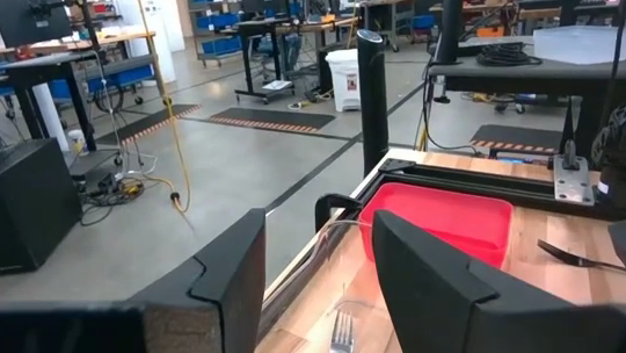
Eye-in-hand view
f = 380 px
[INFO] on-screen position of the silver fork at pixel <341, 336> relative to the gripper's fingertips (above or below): below
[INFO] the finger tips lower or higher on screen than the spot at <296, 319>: higher
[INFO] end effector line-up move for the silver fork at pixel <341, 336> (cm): right 5.0; down 27.2
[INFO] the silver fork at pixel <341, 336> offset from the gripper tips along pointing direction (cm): 22.8
